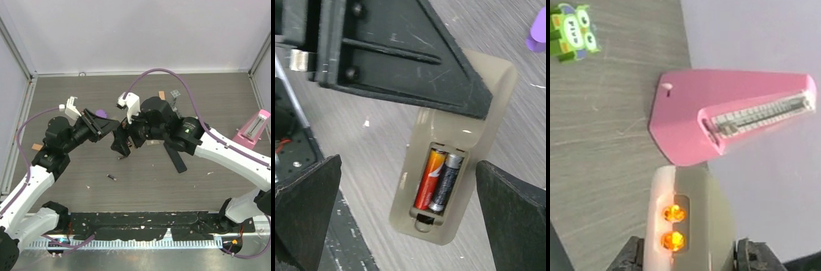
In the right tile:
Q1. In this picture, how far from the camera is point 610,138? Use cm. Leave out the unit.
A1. 60.3

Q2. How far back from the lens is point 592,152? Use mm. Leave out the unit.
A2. 565

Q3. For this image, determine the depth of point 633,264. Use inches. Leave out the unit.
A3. 4.6

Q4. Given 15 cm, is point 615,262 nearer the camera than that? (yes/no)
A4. yes

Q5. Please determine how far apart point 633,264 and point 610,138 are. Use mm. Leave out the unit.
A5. 492

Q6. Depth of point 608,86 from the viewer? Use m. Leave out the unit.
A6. 0.615

